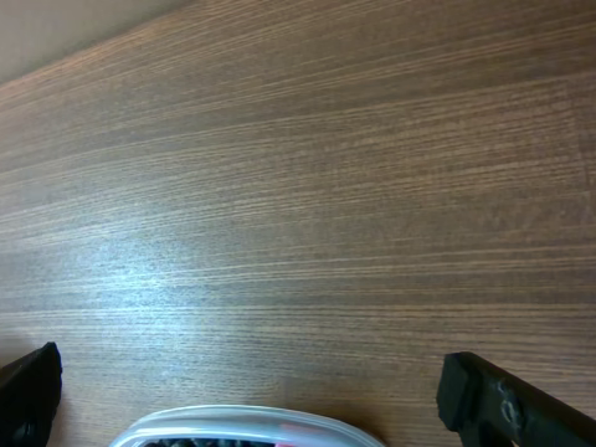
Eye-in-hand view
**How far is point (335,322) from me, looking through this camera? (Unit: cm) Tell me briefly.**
Point (335,322) is at a depth of 24.2 cm.

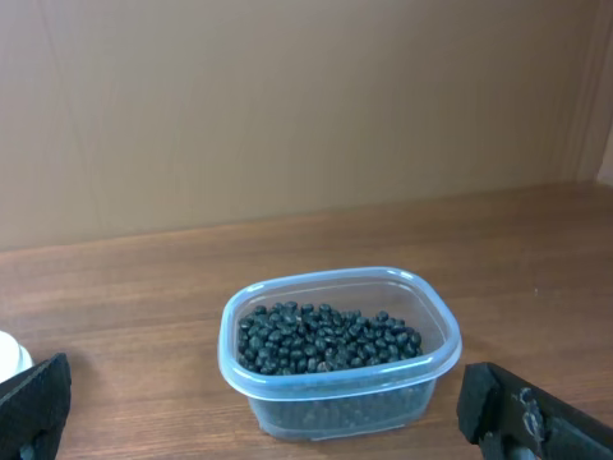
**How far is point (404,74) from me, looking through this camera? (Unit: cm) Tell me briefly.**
Point (404,74) is at a depth of 59.1 cm.

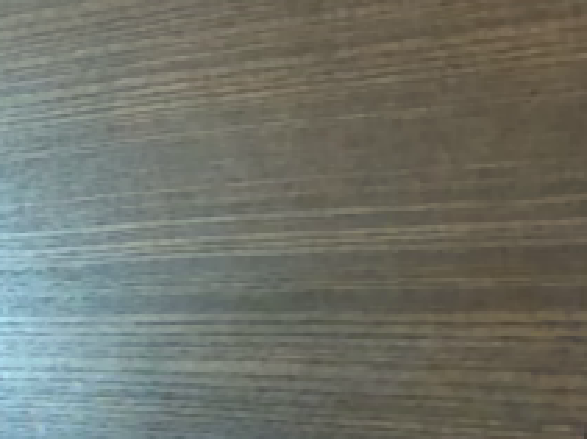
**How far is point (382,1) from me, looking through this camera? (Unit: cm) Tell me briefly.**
Point (382,1) is at a depth of 24.9 cm.

